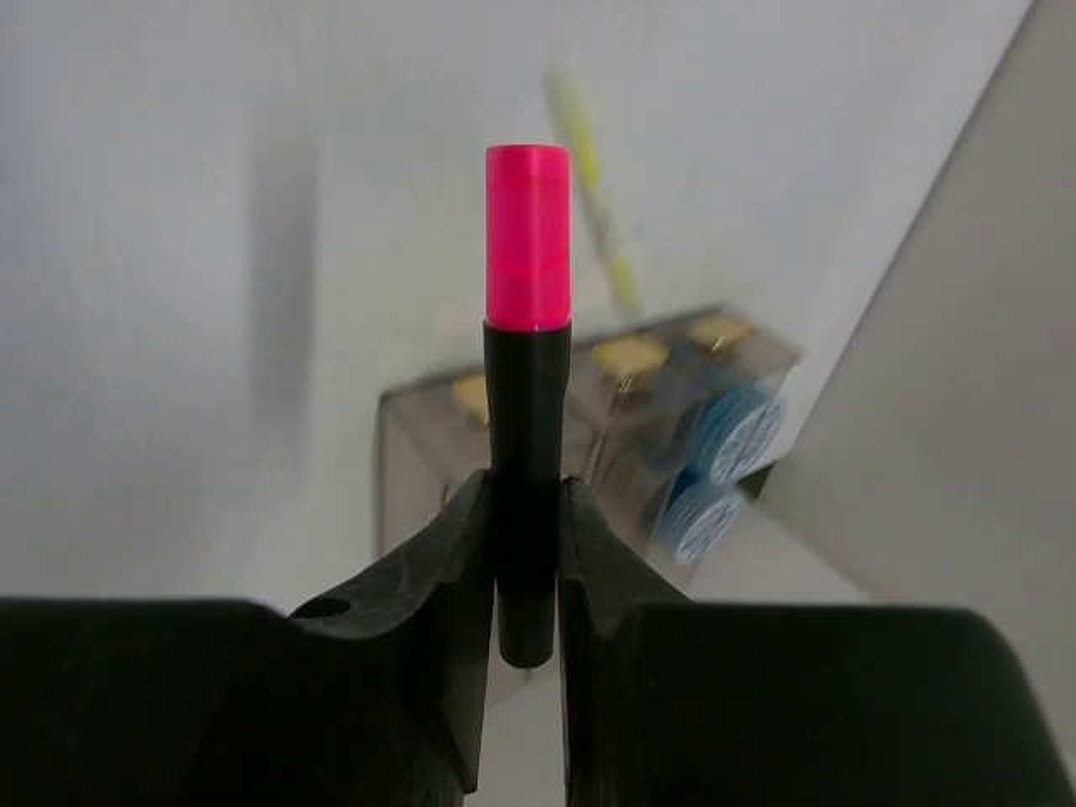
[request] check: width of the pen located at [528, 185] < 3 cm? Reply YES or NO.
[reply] YES.
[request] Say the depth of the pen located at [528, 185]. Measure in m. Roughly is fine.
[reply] 0.11 m.
